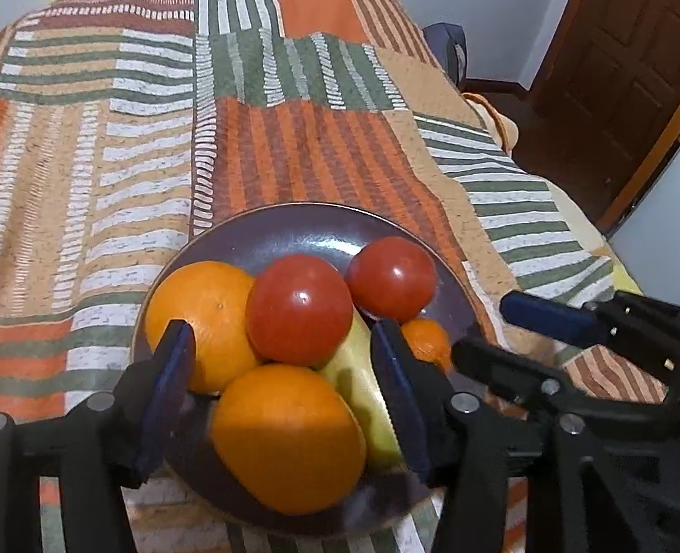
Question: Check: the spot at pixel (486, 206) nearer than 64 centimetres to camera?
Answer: yes

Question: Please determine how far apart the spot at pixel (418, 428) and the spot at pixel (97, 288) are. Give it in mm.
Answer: 189 millimetres

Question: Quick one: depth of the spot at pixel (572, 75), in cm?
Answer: 154.4 centimetres

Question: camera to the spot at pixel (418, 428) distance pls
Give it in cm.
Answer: 8.0 centimetres

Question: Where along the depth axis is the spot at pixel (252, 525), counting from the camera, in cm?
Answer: 14.5 centimetres

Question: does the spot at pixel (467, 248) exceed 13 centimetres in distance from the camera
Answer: yes

